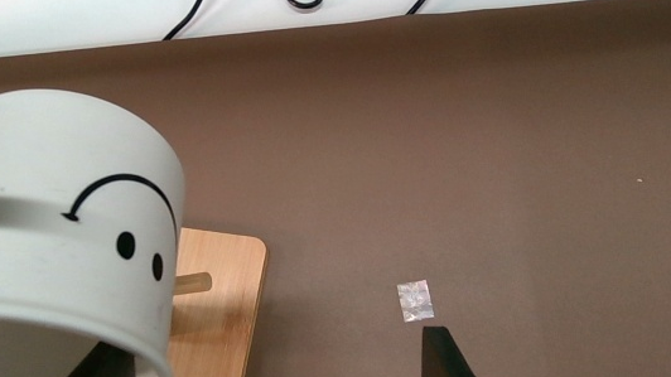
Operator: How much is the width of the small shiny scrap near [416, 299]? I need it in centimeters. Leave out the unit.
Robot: 2.5
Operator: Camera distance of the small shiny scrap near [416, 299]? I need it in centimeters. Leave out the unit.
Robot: 39.1
